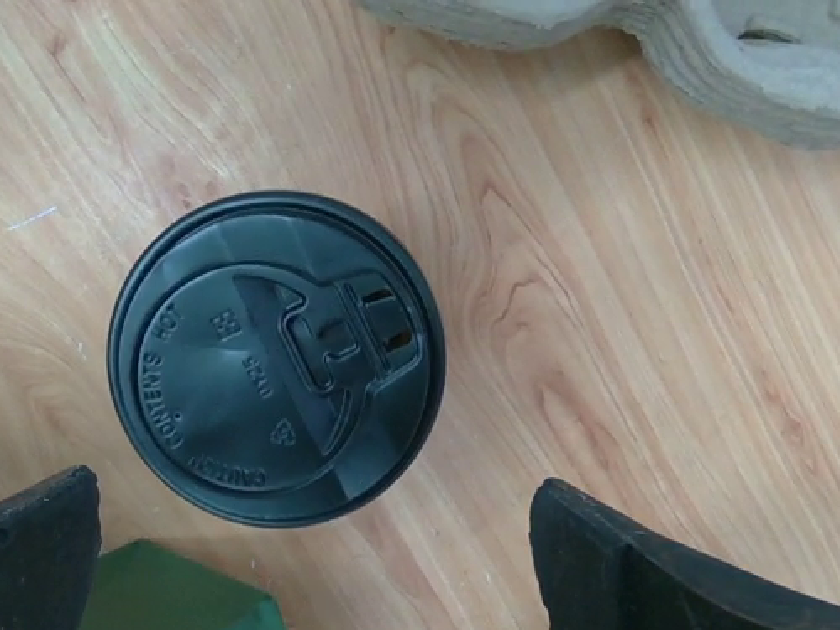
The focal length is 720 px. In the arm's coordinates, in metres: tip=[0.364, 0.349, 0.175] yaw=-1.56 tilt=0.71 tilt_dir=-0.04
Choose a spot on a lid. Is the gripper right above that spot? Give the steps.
Lid: at (276, 383)
Spot straight below the gripper: (315, 446)
Offset right in the image: about -0.009 m
Offset up in the image: about 0.017 m
Image right, in the arm's axes = (cos(yaw), sin(yaw)) = (cos(-1.56), sin(-1.56)) = (0.011, -1.000)
Image up, in the arm's axes = (-sin(yaw), cos(yaw)) = (1.000, 0.011)
Move = offset right * image right + offset up * image up = -0.009 * (0.011, -1.000) + 0.017 * (1.000, 0.011) = (0.017, 0.009) m
Target = tip + move = (0.364, 0.349) + (0.017, 0.009) = (0.381, 0.358) m
Distance to move = sqrt(0.017^2 + 0.009^2) = 0.019 m
Lined up (within 0.02 m)? 0.019 < 0.02, so yes
